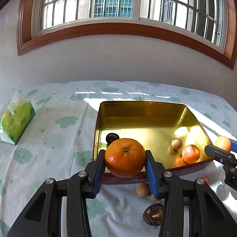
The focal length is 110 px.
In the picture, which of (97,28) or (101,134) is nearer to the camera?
(101,134)

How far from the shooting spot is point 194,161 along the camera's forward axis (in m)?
0.174

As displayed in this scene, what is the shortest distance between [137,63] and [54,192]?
613mm

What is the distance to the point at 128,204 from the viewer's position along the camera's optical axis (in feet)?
0.455

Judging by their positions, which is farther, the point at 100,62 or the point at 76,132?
the point at 100,62

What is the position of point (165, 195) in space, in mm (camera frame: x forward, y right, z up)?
(59, 31, -53)

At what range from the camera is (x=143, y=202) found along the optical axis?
141 mm

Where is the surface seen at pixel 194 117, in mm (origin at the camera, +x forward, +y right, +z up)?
(237, 191, 5)

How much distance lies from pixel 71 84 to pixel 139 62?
0.360 m

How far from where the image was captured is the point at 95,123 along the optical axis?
27.8 cm

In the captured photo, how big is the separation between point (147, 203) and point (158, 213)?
0.033 meters

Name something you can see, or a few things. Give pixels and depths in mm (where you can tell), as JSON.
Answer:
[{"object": "orange tangerine", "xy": [124, 157], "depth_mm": 93}, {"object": "green tissue pack", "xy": [15, 123]}, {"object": "dark wrinkled fruit", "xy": [153, 215], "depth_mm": 108}, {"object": "red toffee tin", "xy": [174, 171]}, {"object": "longan", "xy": [176, 143], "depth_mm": 210}]

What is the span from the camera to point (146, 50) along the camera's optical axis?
0.493m

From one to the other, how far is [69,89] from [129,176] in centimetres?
41.6

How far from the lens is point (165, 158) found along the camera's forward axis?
205 millimetres

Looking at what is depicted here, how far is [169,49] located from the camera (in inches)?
18.62

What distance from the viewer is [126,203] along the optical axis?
0.461 ft

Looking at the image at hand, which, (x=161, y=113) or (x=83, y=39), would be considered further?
(x=83, y=39)
